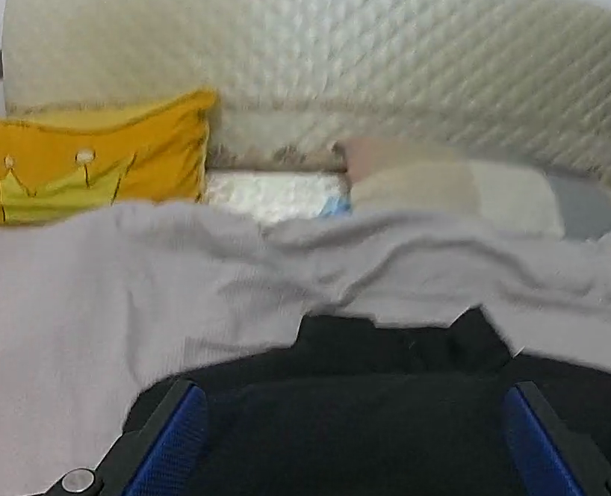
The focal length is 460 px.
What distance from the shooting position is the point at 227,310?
0.528 m

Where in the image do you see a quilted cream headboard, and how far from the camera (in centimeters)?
[364,60], 97.4 centimeters

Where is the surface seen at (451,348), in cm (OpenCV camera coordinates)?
(15.3, 10.7, 46.1)

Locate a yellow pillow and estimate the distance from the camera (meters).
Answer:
(81, 172), 0.834 meters

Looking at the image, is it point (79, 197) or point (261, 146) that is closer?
point (79, 197)

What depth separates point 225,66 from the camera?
3.189 ft

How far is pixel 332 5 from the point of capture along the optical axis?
0.921m

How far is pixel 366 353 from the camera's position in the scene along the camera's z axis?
0.437 m

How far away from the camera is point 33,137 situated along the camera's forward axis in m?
0.894

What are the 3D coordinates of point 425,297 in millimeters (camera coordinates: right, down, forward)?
(161, 67, 602)

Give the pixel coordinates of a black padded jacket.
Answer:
(364, 477)

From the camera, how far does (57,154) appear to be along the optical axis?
87.2 centimetres

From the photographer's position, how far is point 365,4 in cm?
91.9

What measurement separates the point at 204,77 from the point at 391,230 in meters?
0.611

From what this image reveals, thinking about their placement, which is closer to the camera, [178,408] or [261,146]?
[178,408]

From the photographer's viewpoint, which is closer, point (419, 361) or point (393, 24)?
point (419, 361)

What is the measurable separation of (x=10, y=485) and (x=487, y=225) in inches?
28.36

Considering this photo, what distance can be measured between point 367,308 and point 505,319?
18.9 centimetres

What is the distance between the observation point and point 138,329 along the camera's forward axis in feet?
1.630

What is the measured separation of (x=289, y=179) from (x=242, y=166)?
13.2 cm
